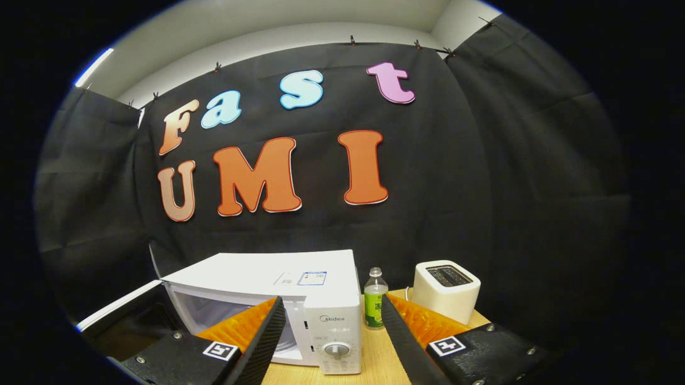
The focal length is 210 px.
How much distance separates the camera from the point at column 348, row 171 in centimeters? 69.4
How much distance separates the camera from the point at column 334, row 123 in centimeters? 70.8
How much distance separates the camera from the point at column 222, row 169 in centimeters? 69.7
